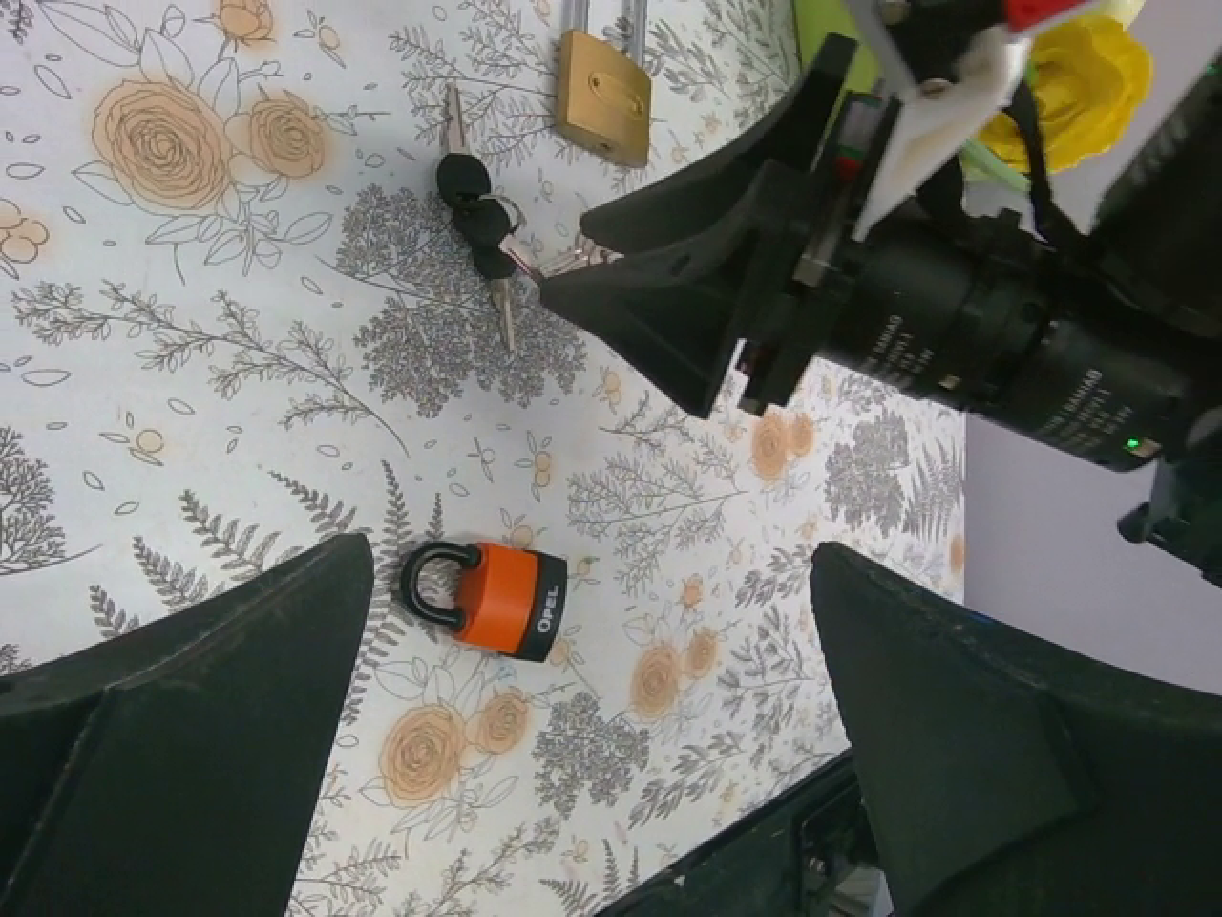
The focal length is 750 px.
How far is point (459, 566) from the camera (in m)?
0.314
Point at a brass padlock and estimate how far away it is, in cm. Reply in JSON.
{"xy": [604, 94], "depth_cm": 35.0}
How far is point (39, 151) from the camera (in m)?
0.209
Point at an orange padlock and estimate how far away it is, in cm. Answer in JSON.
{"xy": [506, 610], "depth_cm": 30.5}
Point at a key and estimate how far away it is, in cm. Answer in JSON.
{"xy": [464, 180], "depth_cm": 29.9}
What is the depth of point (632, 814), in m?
0.397
